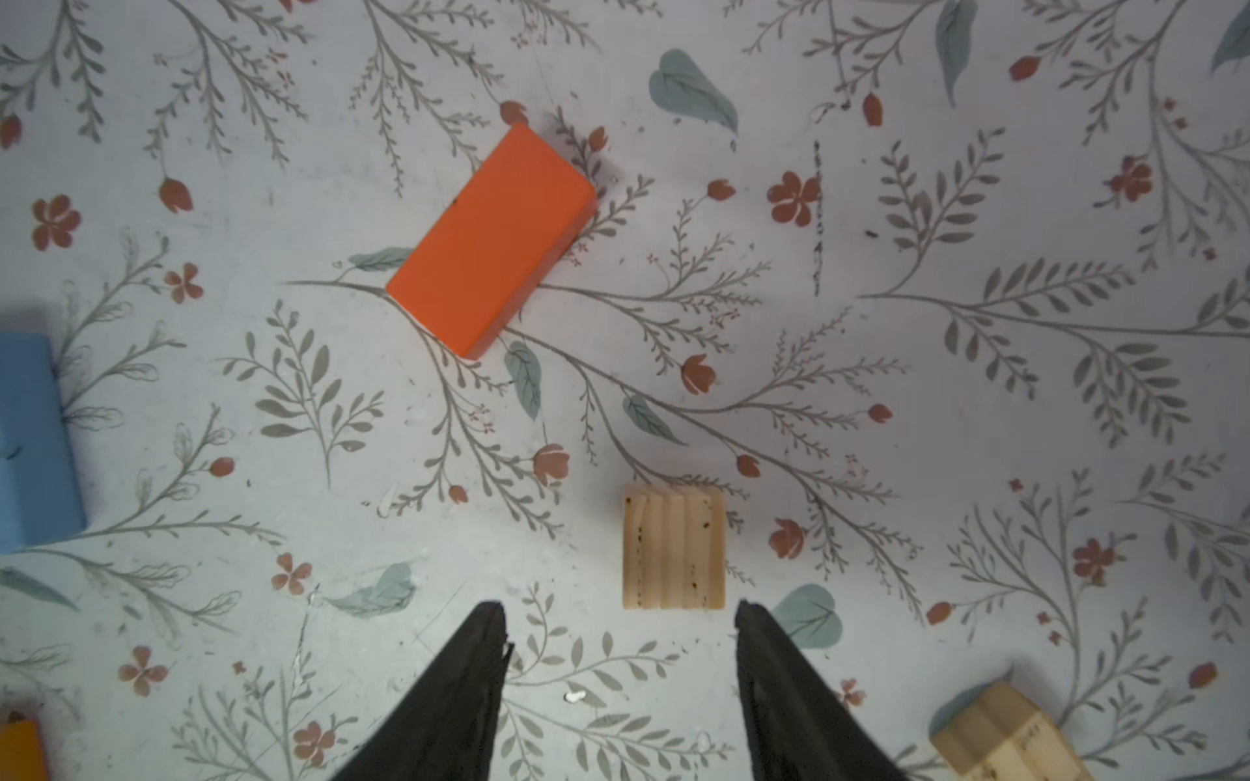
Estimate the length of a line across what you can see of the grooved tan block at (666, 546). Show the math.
Actual size ≈ 2.9 cm
Edges: (623, 546), (724, 547)
Size in pixels = √((724 − 623)² + (547 − 546)²) = 101 px
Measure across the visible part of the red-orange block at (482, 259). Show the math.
Actual size ≈ 6.0 cm
Edges: (427, 329), (563, 158)
Size in pixels = √((563 − 427)² + (329 − 158)²) = 218 px
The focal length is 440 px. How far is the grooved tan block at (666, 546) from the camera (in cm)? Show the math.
Depth = focal length × actual size / size in pixels = 440 × 2.9 / 101 = 12.6 cm
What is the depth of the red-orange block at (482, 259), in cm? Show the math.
Depth = focal length × actual size / size in pixels = 440 × 6.0 / 218 = 12.1 cm
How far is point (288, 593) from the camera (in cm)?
13.8
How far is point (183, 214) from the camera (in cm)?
13.9
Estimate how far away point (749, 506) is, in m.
0.138
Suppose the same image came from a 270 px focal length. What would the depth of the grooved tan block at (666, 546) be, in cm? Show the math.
Depth = focal length × actual size / size in pixels = 270 × 2.9 / 101 = 7.8 cm
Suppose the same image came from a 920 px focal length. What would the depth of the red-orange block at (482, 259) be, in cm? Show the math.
Depth = focal length × actual size / size in pixels = 920 × 6.0 / 218 = 25.3 cm
